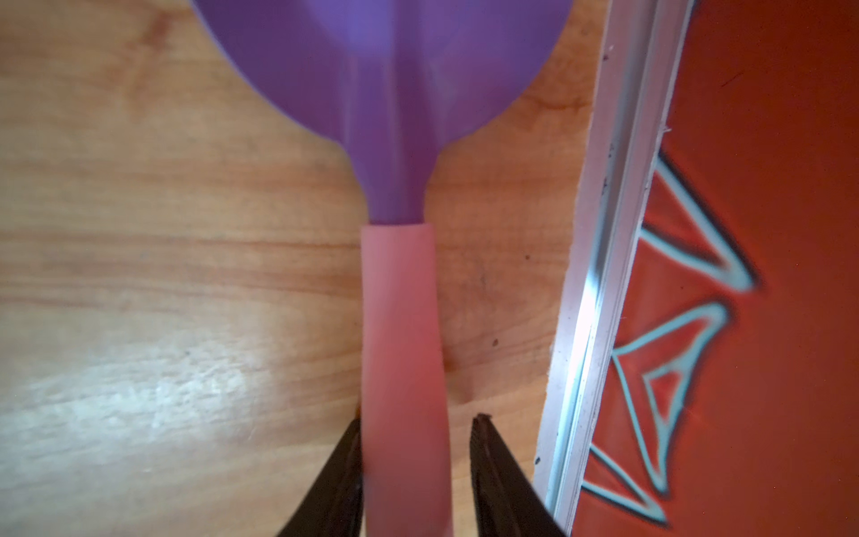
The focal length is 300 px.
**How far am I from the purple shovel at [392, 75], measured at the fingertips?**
The purple shovel at [392, 75] is 93 mm away.

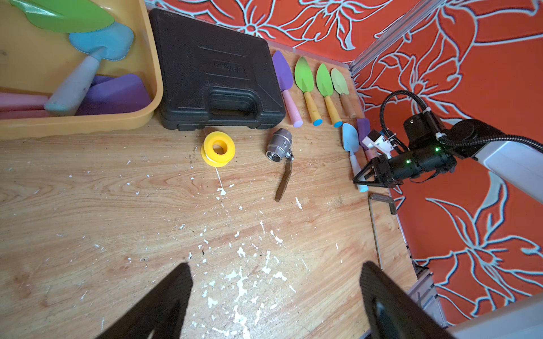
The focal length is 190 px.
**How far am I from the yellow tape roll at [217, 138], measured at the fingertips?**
The yellow tape roll at [217, 138] is 292 mm away.

